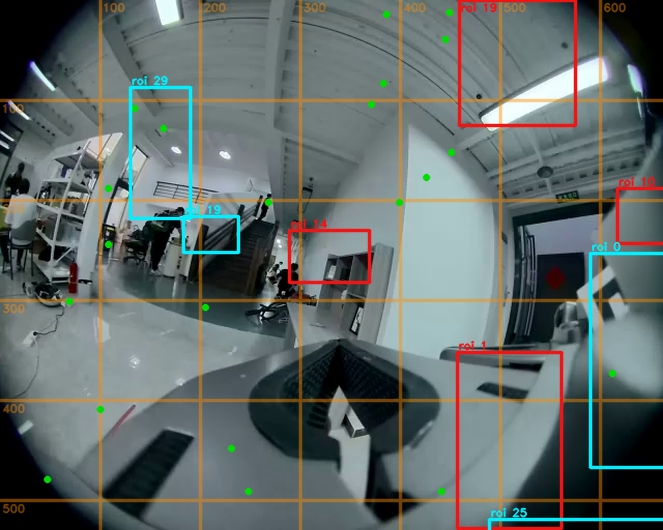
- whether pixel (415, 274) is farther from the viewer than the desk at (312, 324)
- no
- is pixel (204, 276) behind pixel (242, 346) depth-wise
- yes
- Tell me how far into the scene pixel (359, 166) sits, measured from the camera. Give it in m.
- around 1.95 metres
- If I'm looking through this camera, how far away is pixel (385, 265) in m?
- around 0.89 metres
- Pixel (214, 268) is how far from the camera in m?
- around 3.43 metres
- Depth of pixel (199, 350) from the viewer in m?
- around 1.26 metres
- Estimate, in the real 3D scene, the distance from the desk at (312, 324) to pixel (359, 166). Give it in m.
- around 2.07 metres
